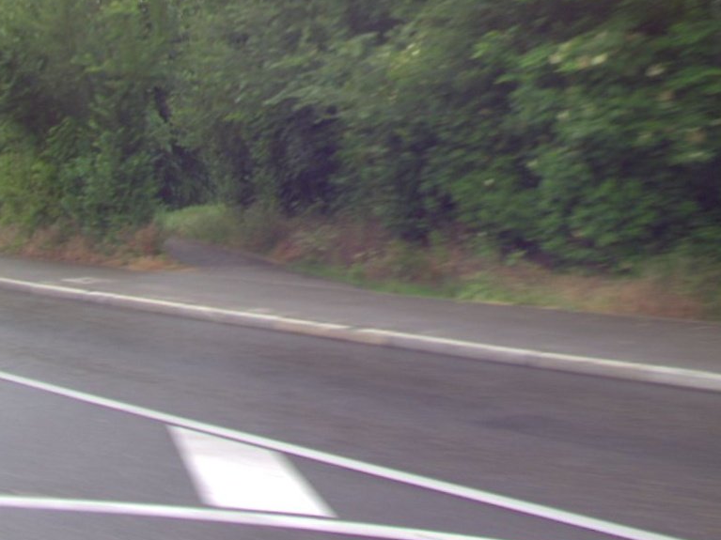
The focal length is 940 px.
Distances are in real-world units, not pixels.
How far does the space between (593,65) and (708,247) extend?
2.66 meters

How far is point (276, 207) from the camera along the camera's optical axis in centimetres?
2258

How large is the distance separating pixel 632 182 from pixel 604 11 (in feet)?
10.2

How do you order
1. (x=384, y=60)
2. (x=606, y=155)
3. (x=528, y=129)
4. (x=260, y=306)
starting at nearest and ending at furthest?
(x=260, y=306) → (x=606, y=155) → (x=528, y=129) → (x=384, y=60)

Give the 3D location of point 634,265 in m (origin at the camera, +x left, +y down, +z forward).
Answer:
(-3.39, -0.08, 11.94)

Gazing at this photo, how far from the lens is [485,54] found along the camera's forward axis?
1265cm

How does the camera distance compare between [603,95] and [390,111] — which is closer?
[603,95]

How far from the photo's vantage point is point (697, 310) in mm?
10968

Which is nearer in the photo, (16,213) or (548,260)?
(548,260)

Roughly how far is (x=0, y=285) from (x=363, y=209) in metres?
5.95

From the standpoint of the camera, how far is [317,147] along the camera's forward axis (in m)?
17.9

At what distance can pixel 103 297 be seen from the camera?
12.0 m

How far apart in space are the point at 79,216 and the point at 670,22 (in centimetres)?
1107

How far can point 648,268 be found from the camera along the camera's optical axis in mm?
11522

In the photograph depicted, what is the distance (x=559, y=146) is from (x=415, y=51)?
3.55 meters

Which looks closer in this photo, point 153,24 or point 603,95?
point 603,95

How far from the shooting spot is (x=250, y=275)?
15.5 m

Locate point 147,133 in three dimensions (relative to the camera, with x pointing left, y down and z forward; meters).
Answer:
(3.86, -2.39, 16.57)

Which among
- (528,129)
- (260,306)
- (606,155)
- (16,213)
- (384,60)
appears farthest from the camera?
(16,213)

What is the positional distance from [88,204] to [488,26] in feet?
26.7

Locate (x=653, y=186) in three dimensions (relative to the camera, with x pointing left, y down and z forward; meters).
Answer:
(-3.66, -1.03, 11.93)

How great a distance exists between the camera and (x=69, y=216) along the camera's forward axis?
18241mm

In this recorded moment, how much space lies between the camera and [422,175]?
14545mm
